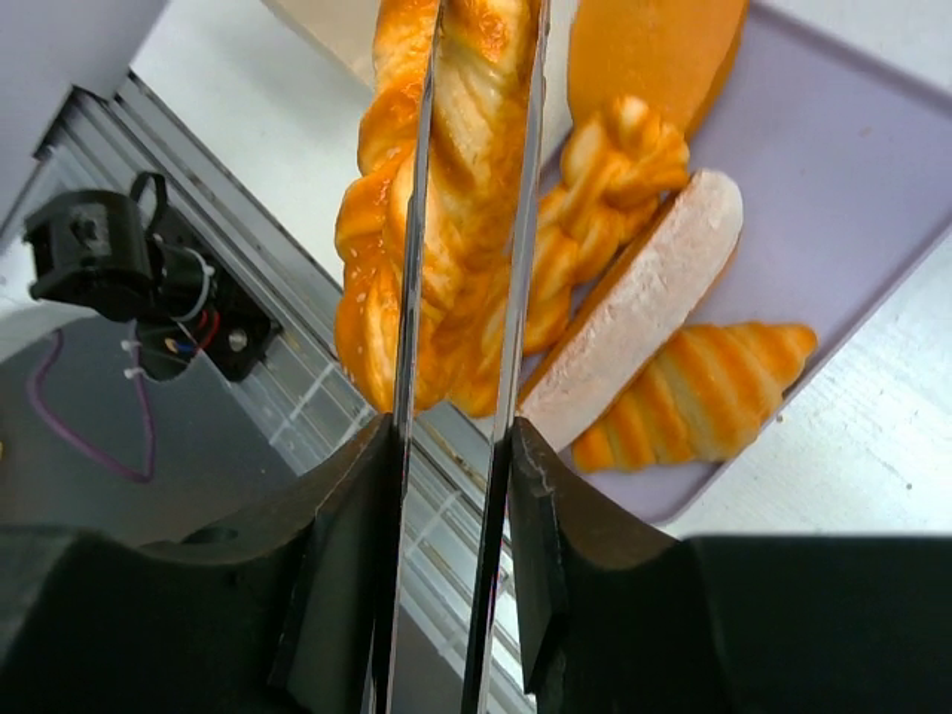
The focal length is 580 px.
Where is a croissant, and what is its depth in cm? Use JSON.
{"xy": [705, 394], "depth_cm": 31.7}
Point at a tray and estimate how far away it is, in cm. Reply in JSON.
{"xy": [835, 145], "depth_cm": 34.6}
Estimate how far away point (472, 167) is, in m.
0.179
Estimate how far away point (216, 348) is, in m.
0.522
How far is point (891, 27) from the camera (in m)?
0.341
